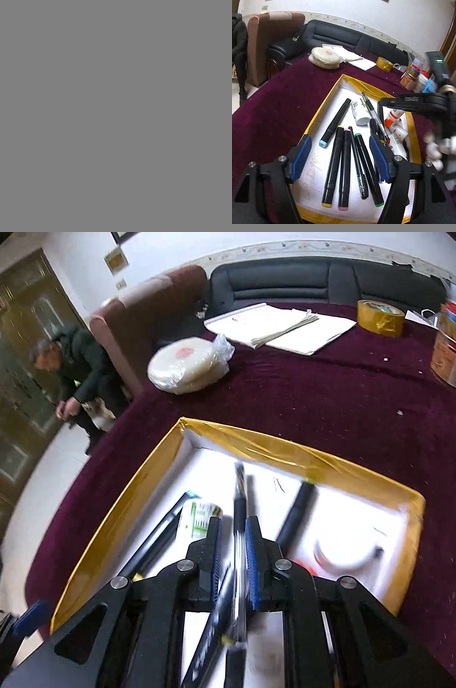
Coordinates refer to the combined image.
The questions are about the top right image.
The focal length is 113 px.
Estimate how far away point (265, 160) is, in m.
0.13
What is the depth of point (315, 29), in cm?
125.8
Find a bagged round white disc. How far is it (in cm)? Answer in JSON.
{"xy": [325, 57], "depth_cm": 34.4}
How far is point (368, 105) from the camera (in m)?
0.27
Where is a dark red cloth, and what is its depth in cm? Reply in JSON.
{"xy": [273, 104], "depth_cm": 20.5}
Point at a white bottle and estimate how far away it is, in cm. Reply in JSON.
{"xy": [360, 111], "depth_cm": 23.3}
